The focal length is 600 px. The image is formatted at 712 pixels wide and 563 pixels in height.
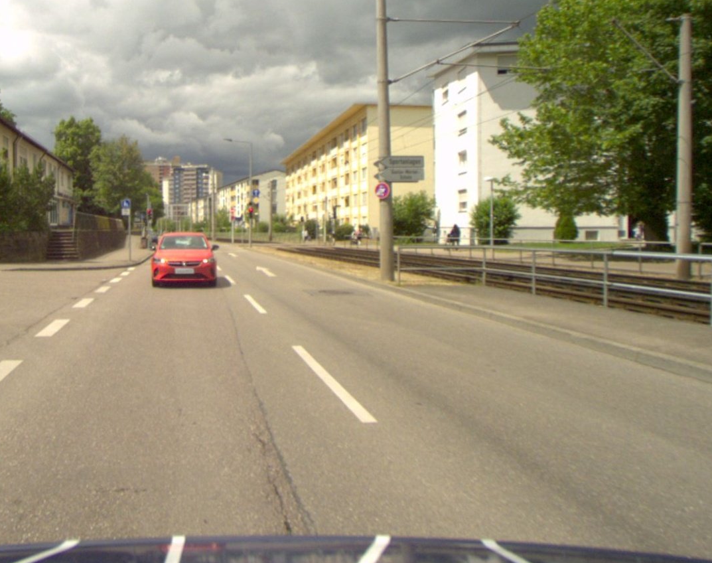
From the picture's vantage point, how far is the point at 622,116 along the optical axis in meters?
24.2

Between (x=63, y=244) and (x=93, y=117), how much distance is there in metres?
46.3

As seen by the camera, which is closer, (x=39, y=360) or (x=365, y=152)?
(x=39, y=360)

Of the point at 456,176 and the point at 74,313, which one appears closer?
the point at 74,313

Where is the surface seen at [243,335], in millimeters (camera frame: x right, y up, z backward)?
(-1772, -840, -9237)

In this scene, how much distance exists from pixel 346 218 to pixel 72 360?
6868 cm

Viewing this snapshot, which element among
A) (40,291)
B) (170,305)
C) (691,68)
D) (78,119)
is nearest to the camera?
(170,305)

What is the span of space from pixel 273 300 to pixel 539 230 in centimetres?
3074

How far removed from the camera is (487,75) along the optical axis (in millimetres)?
40515

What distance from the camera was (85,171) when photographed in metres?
64.0

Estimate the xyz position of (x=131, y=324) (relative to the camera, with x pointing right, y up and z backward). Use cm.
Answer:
(-386, -77, -980)

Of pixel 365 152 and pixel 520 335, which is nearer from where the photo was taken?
pixel 520 335

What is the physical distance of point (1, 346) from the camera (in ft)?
24.8

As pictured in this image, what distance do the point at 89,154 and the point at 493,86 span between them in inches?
1785

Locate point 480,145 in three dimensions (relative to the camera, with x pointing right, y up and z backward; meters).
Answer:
(7.02, 8.59, -40.94)

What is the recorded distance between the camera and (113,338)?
28.0 ft

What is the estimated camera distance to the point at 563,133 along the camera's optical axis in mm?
25508

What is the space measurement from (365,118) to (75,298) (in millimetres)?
56990

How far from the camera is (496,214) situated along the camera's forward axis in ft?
126

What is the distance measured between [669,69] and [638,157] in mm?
7067

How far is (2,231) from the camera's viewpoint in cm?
2038

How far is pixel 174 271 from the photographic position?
14.5 meters

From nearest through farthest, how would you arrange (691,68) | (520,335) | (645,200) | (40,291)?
(520,335)
(40,291)
(691,68)
(645,200)
